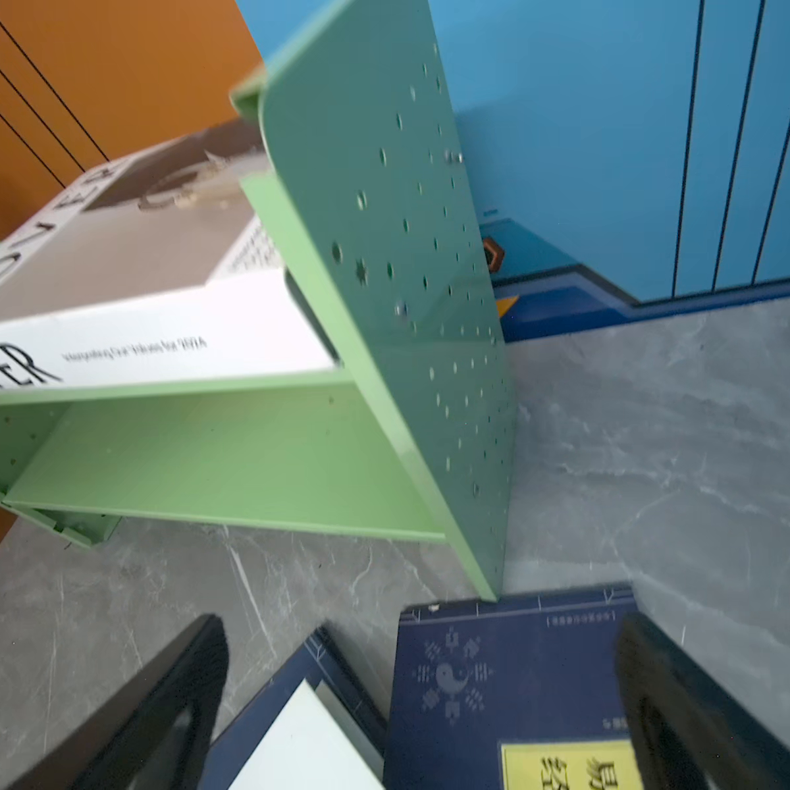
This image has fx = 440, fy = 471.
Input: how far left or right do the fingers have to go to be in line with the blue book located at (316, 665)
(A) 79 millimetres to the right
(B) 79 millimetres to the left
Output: B
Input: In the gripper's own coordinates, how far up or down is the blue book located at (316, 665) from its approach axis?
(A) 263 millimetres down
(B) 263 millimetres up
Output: A
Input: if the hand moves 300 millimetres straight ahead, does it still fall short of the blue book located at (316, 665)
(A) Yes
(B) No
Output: B
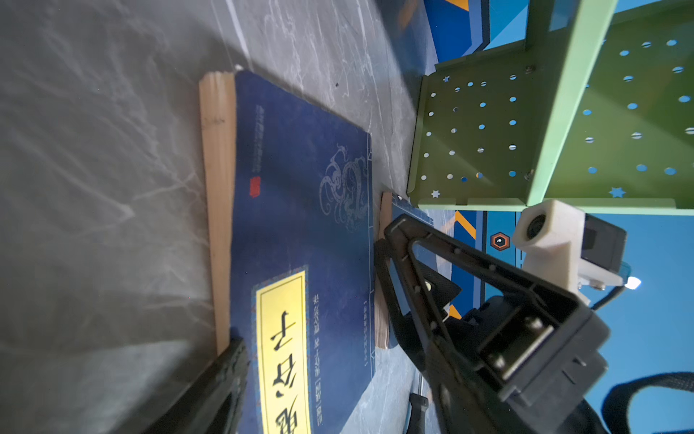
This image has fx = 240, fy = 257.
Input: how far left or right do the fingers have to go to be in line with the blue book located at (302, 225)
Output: 17 millimetres to the left
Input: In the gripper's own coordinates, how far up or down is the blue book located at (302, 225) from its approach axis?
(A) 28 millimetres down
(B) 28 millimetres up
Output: B
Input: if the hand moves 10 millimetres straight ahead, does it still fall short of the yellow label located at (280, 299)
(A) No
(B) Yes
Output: B
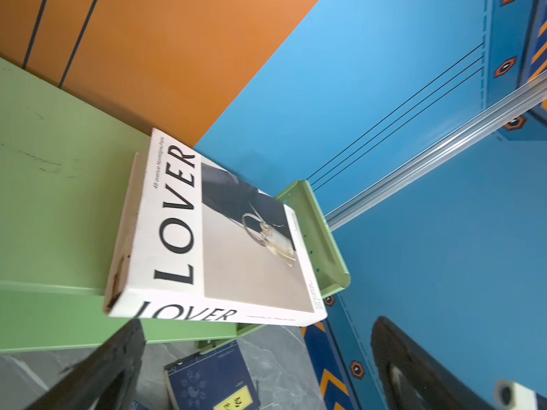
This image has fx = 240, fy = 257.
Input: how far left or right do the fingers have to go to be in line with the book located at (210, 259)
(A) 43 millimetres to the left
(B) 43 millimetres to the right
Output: A
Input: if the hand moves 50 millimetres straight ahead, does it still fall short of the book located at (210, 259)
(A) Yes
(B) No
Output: A
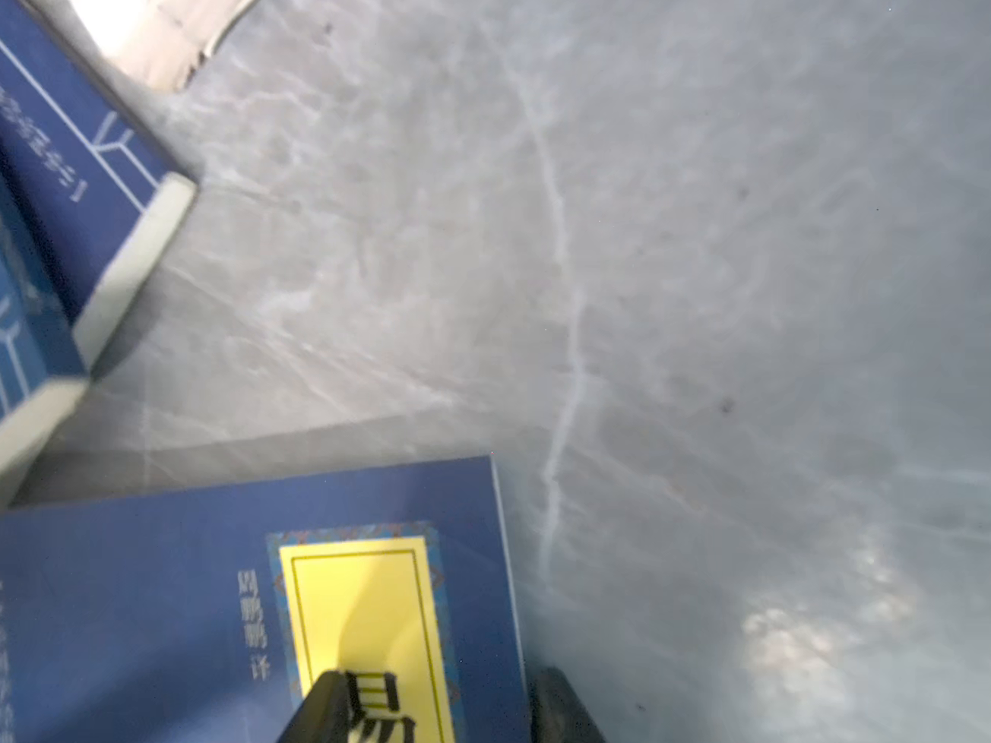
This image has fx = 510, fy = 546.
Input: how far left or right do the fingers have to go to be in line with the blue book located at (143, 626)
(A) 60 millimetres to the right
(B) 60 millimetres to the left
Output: B
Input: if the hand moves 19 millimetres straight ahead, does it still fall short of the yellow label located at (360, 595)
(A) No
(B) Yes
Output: A
